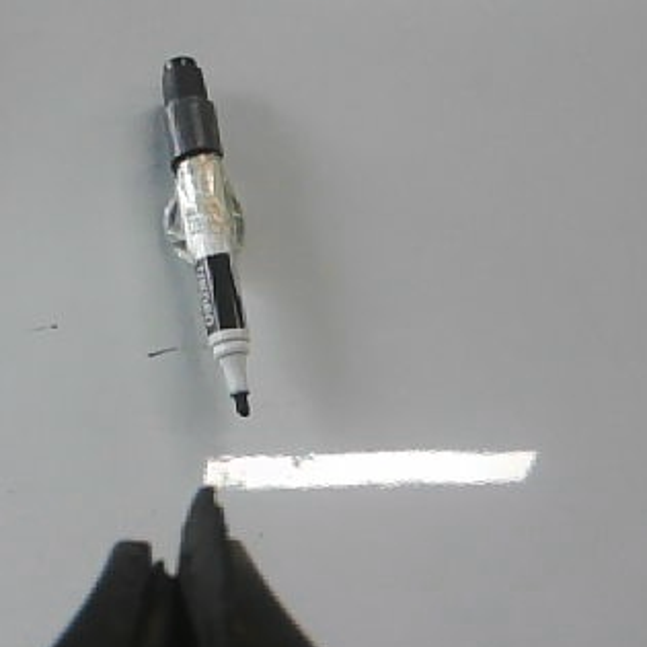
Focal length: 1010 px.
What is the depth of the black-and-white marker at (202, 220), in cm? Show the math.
Actual size: about 13.1 cm
Endpoints: (164, 66), (250, 409)
Size in the image = sqrt((250 - 164)^2 + (409 - 66)^2) = 354 px
Distance = focal length * actual size / size in the image = 1010 * 13.1 / 354 = 37.4 cm
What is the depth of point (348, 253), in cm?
38.5
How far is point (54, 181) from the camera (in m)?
0.387
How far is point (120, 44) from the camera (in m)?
0.398
